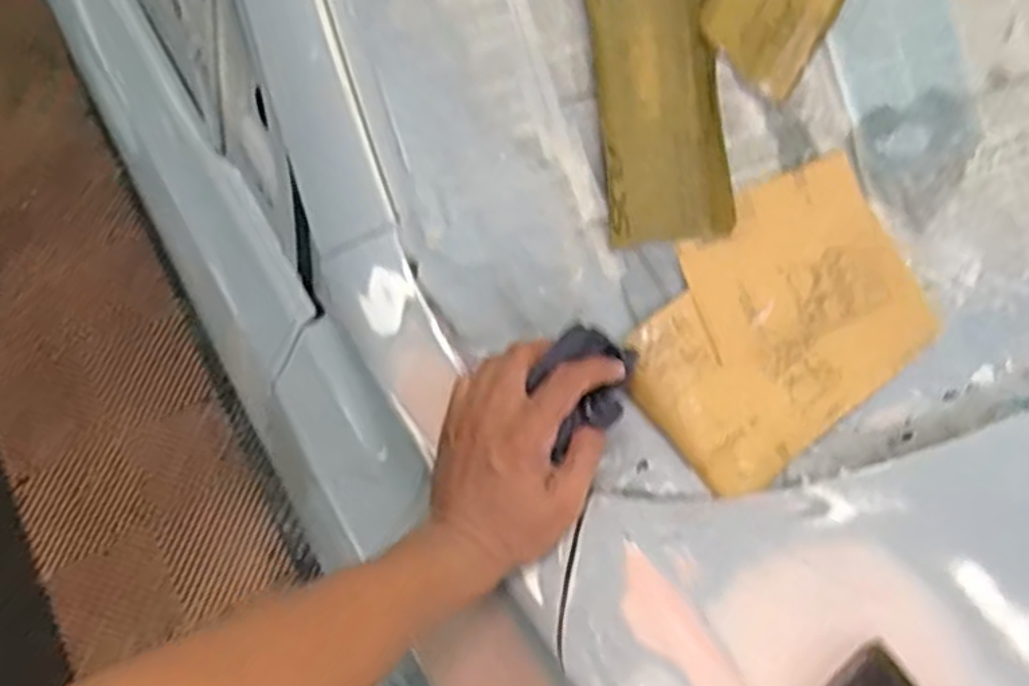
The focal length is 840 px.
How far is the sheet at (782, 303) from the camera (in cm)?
59.5
